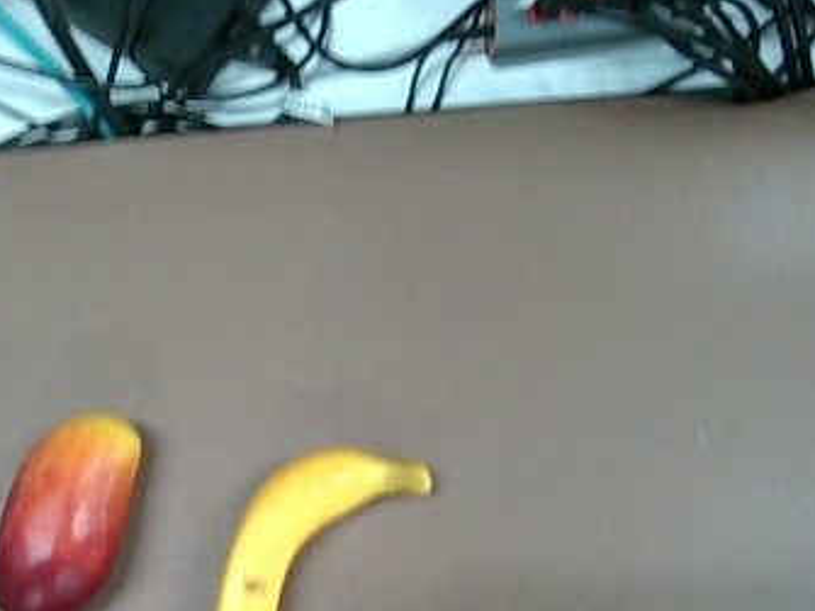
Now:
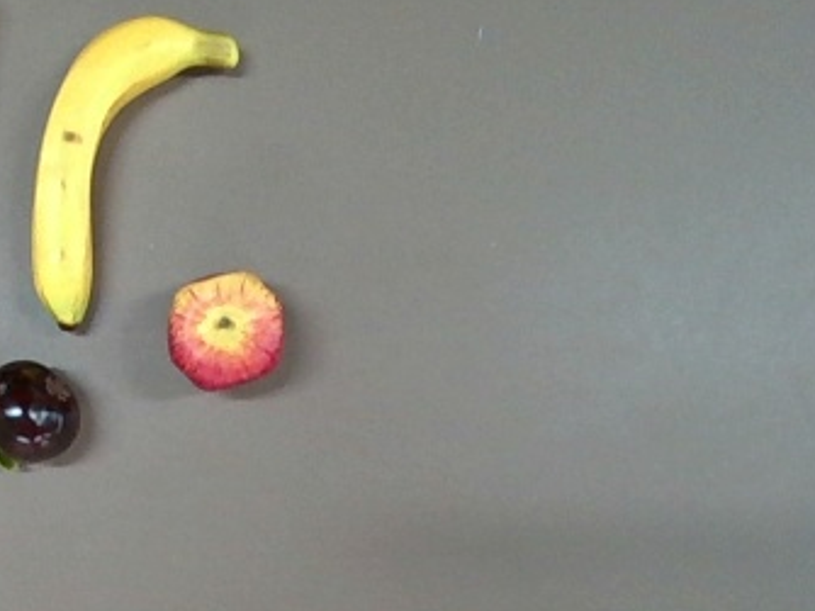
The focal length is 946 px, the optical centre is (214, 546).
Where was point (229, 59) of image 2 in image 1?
[422, 486]
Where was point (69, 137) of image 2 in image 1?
[251, 586]
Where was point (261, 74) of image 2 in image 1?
[457, 492]
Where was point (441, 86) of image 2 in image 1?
[662, 495]
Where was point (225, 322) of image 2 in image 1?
out of view
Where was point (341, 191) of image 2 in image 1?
out of view
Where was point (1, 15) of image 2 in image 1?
[170, 446]
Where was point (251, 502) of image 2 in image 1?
out of view
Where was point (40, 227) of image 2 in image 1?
out of view
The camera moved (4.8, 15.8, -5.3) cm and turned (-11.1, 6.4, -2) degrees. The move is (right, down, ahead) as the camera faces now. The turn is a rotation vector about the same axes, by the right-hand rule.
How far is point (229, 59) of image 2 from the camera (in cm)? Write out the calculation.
Match in image 1: (422, 486)
Lens distortion: small
Corrected for the turn = (422, 486) rotated by (11.1, -6.4, 2) degrees = (323, 306)
Shift in y = 306 - 59 = 247 px
Pixels from centre = 306 - 546 = -240 px
Depth = (focal length * move down - pixels from centre * move ahead) / shift = (946 * 15.8 - (-240) * (-5.3)) / 247 = (14946.8 - 1272) / 247 = 13674.8 / 247 = 55.4 cm
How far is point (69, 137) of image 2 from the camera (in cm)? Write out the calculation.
Match in image 1: (251, 586)
Lens distortion: small
Corrected for the turn = (251, 586) rotated by (11.1, -6.4, 2) degrees = (147, 401)
Shift in y = 401 - 137 = 264 px
Pixels from centre = 401 - 546 = -145 px
Depth = (focal length * move down - pixels from centre * move ahead) / shift = (946 * 15.8 - (-145) * (-5.3)) / 264 = (14946.8 - 768.5) / 264 = 14178.3 / 264 = 53.7 cm
